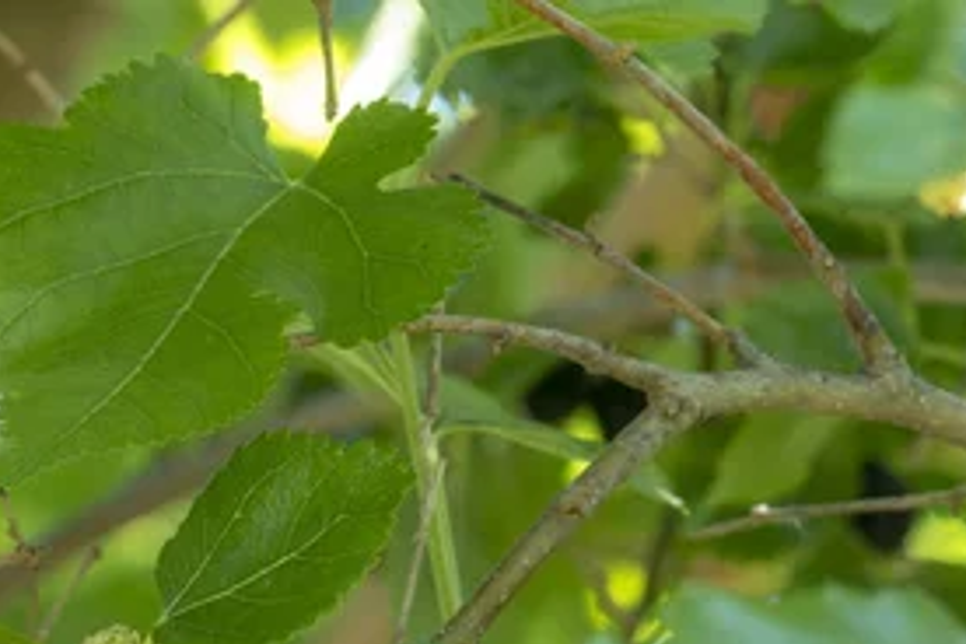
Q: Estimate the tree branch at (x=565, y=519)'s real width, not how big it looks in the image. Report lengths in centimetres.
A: 0.5 cm
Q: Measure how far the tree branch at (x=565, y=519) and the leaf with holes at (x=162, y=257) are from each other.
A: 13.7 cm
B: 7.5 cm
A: B
